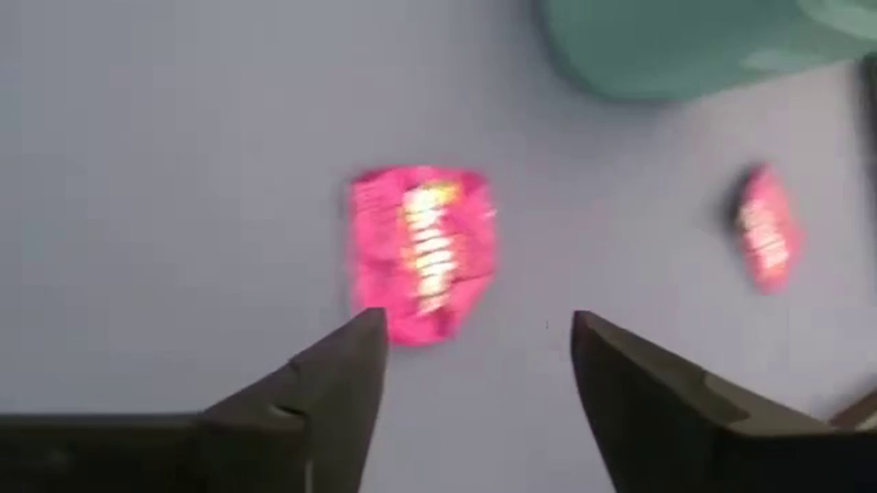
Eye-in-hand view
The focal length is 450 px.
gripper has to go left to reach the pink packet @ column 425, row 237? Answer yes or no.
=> yes
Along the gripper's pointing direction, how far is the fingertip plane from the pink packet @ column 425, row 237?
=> 0.094 metres
